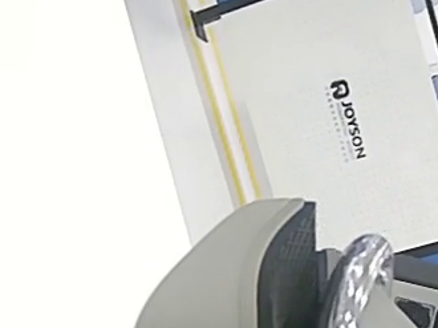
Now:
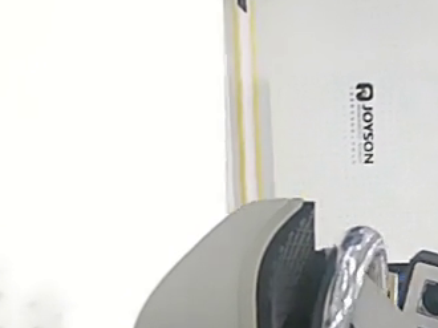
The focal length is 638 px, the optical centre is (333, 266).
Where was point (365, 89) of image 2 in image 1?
[340, 86]
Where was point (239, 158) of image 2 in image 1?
[233, 178]
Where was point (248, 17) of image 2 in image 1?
[211, 46]
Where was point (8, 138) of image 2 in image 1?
out of view
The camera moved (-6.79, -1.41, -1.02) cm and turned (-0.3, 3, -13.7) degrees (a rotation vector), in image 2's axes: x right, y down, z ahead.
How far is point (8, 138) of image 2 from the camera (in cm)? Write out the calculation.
In image 1: out of view, so can't triangulate
Depth ≈ 32.2 cm
